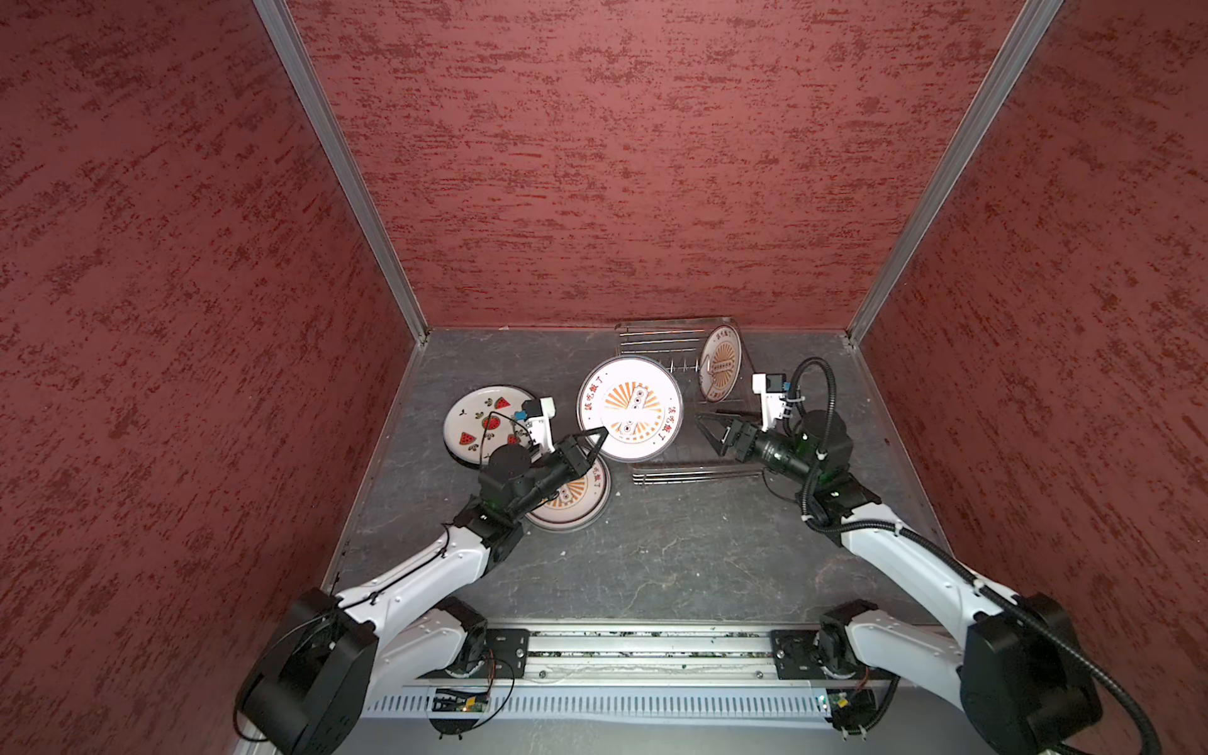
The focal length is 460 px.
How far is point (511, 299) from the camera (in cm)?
120.2
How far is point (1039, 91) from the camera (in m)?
0.75
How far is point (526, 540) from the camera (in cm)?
88.0
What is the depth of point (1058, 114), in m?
0.71
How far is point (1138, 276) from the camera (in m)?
0.60
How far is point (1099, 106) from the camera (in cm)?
65.1
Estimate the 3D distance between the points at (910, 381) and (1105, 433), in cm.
43.7
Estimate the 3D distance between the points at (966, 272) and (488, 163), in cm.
97.6
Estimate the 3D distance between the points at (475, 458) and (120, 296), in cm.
57.7
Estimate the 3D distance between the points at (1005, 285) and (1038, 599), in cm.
59.9
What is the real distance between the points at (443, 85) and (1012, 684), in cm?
110.9
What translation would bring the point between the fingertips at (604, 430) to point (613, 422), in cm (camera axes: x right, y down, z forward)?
1.6, -1.4, 0.1
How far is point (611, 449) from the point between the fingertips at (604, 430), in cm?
3.5
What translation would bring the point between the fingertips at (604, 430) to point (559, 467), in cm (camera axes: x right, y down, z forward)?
-6.7, 4.8, -7.9
